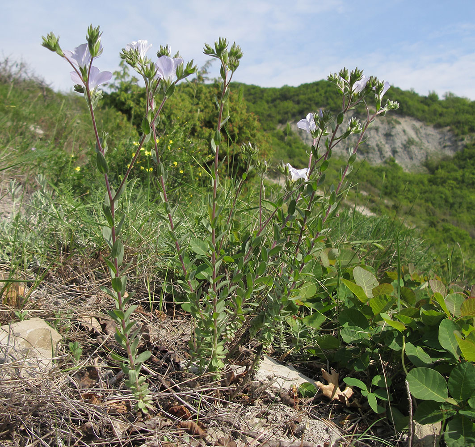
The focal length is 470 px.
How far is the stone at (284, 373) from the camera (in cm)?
75.1
